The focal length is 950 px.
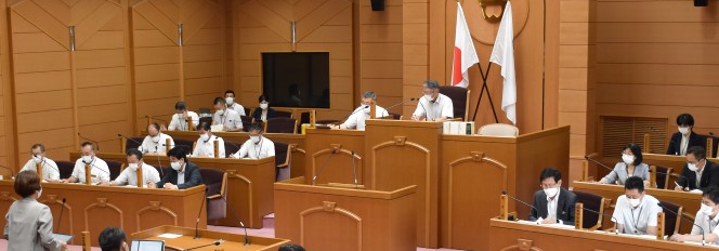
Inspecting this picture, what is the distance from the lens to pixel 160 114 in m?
14.9

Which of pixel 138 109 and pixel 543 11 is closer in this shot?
pixel 543 11

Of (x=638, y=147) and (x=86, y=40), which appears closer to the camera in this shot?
(x=638, y=147)

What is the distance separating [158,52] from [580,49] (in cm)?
677

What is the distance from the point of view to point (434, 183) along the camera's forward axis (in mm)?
8838

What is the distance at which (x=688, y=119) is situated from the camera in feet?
34.2

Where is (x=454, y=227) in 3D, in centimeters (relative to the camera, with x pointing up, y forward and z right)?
(-97, 892, 89)

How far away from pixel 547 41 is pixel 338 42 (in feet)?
15.9

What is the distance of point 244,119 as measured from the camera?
14.3 m

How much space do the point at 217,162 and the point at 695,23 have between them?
6252mm

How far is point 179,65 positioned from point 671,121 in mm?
7573

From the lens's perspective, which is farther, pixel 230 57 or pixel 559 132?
pixel 230 57

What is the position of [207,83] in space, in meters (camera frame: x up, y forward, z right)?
(0.70, 15.86, -2.54)

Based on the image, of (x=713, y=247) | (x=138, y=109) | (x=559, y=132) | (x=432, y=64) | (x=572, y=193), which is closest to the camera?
(x=713, y=247)

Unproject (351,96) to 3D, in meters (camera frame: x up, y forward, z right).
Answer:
(0.46, 15.22, -0.13)

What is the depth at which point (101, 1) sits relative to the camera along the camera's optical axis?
44.7 feet

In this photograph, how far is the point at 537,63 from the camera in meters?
11.1

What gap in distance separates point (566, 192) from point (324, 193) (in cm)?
204

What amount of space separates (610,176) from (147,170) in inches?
182

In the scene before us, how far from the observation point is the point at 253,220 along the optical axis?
10.2 metres

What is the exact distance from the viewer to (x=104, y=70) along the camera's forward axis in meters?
13.8

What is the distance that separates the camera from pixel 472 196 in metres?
8.76

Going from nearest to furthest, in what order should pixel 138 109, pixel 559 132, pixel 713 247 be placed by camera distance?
pixel 713 247
pixel 559 132
pixel 138 109
